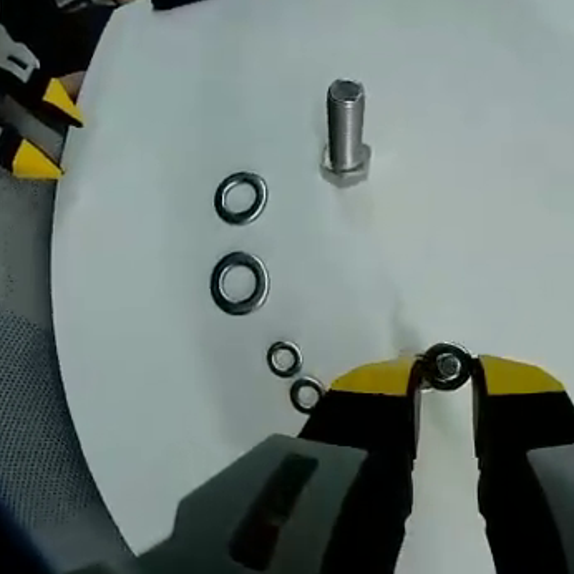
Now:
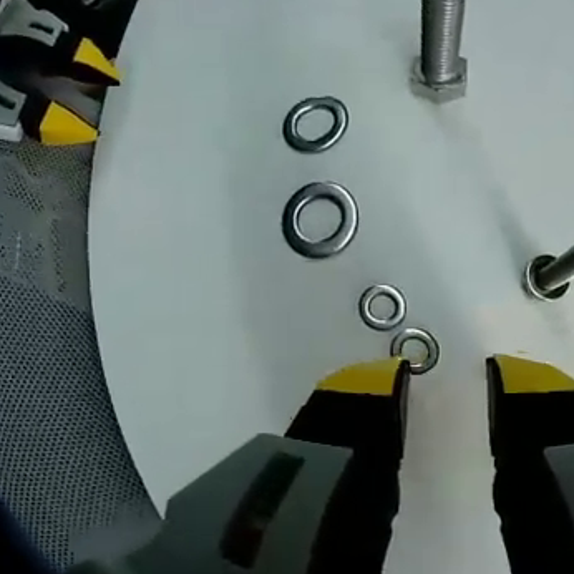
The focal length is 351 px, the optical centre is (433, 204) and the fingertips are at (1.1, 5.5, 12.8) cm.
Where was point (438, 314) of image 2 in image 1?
[328, 367]
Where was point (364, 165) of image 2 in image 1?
[277, 240]
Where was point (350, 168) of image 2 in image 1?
[266, 242]
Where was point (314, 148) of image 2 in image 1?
[238, 220]
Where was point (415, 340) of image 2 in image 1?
[308, 387]
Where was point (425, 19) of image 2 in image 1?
[331, 119]
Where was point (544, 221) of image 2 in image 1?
[428, 295]
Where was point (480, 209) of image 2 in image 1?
[370, 286]
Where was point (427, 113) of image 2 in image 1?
[332, 196]
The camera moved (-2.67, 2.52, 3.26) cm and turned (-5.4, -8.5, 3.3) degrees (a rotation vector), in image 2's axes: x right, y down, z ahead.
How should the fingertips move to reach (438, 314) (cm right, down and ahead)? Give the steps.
In image 1: (328, 367)
Lens distortion: too large to triangulate
Depth by eye ≈ 13.8 cm
Right of the camera ≈ 0.2 cm
Down from the camera ≈ 4.5 cm
From the fingertips = (right, down, depth) − fingertips = (0.2, 4.5, 13.8) − (1.1, 5.5, 12.8) = (-0.9, -1.0, 1.0) cm
Between the fingers? maybe
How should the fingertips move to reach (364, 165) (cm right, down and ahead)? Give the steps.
In image 1: (277, 240)
Lens distortion: too large to triangulate
Depth by eye ≈ 16.5 cm
Right of the camera = (x − centre x) × depth / focal length = (364 − 433) × 16.5 / 351 = -3.2 cm
Down from the camera = (y − centre y) × depth / focal length = (165 − 204) × 16.5 / 351 = -1.8 cm
From the fingertips = (right, down, depth) − fingertips = (-3.2, -1.8, 16.5) − (1.1, 5.5, 12.8) = (-4.3, -7.3, 3.7) cm
Between the fingers? no
